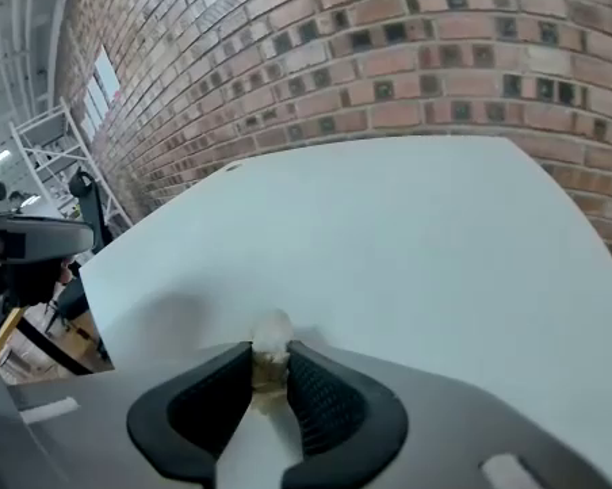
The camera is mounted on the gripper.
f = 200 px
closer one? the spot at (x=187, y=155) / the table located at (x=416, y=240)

the table located at (x=416, y=240)

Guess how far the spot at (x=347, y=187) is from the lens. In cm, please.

28.7 cm

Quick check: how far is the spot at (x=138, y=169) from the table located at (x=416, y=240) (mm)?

1589 mm

